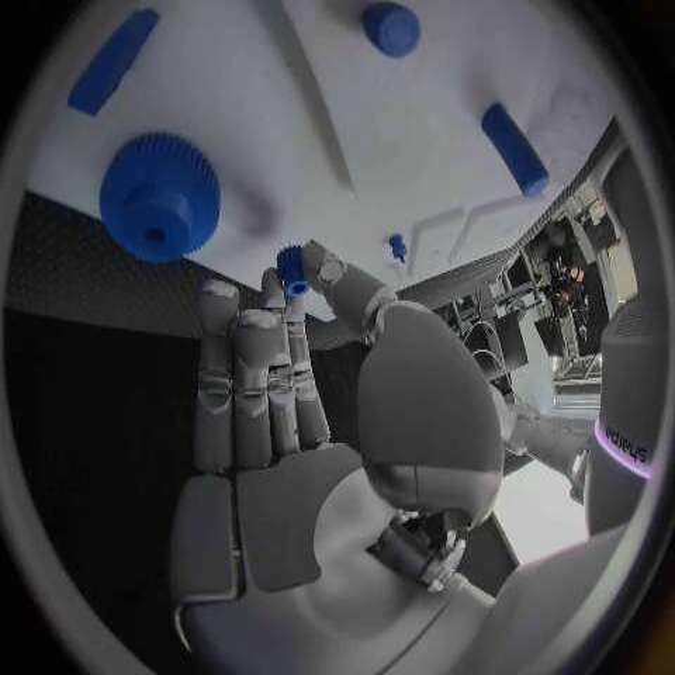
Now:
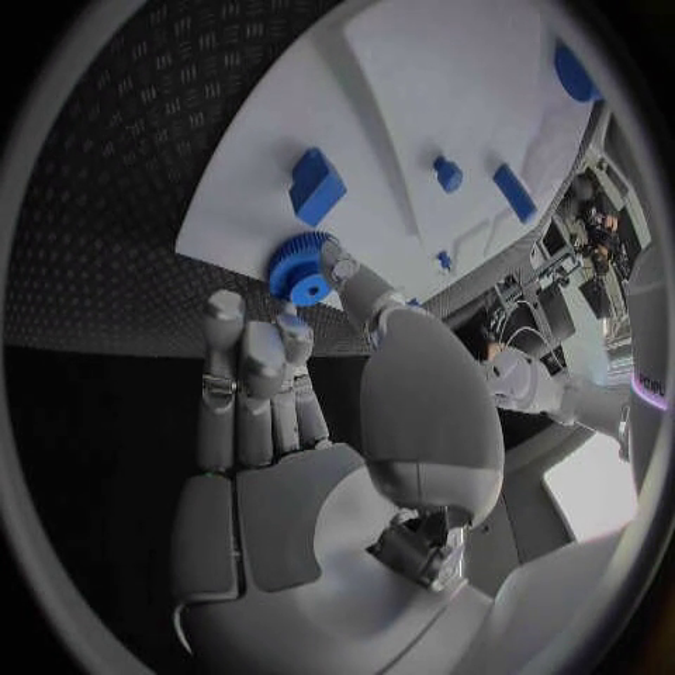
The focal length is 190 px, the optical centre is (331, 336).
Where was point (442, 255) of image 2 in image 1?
[395, 239]
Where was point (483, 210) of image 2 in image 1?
[458, 190]
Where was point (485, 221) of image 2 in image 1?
[458, 211]
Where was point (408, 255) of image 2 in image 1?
[343, 225]
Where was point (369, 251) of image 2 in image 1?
[274, 200]
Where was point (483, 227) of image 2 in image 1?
[454, 217]
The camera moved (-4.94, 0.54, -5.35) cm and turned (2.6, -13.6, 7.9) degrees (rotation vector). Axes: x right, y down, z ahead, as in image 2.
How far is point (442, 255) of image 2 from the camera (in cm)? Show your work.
Match in image 1: (395, 239)
Lens distortion: too large to triangulate
Depth by eye ≈ 20.0 cm
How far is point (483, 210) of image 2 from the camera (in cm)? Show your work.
Match in image 1: (458, 190)
Lens distortion: too large to triangulate
Depth by eye ≈ 14.6 cm
